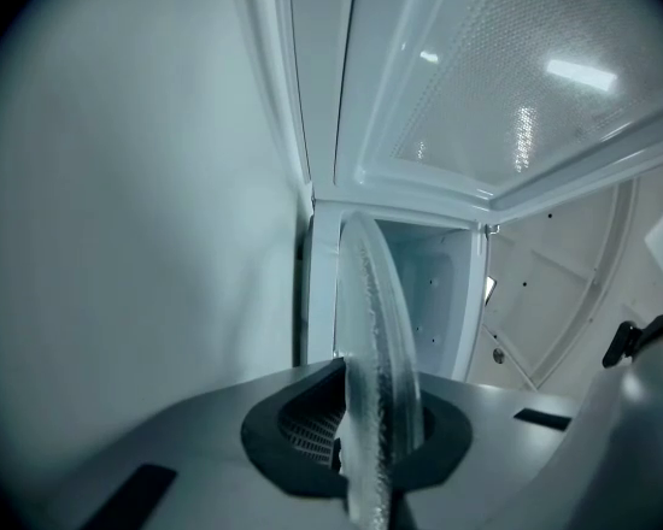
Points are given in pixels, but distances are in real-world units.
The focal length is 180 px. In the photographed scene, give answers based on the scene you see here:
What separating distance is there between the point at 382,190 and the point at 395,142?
49 millimetres

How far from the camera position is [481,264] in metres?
0.191

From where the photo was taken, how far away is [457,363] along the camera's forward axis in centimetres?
19.5

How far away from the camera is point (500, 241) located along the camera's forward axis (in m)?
2.256

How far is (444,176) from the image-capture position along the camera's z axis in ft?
0.421

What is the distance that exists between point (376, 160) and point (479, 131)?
0.074 m

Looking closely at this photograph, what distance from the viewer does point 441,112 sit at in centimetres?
7.3

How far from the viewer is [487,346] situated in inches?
81.70

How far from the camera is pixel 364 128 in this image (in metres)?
0.089

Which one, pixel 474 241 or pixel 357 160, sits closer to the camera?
pixel 357 160

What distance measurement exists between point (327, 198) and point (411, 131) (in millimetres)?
100

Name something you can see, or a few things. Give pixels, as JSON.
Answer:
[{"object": "turntable plate", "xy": [379, 358]}]

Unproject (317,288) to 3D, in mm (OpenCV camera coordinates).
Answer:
(-15, 25, 191)

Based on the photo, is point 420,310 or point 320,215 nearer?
point 320,215

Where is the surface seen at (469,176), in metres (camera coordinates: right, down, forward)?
(0.114, -0.076, 0.120)

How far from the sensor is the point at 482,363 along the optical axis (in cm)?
207.1

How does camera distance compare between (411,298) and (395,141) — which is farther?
(411,298)

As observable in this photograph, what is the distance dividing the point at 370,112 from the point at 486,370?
3.443 metres
